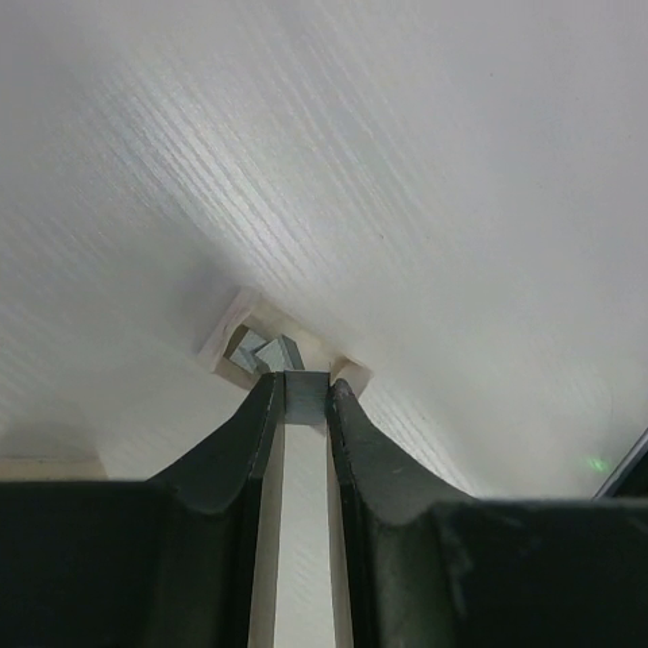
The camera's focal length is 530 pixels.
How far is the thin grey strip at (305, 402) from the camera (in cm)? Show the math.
Real size ≈ 1.5 cm
Endpoints: (305, 371), (305, 424)
Apparent size = 424 - 371 = 53 px
Distance from the camera = focal length * real size / apparent size = 530 * 1.5 / 53 = 15.0 cm
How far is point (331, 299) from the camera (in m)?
0.191
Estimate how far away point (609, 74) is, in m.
0.231
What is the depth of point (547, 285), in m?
0.243
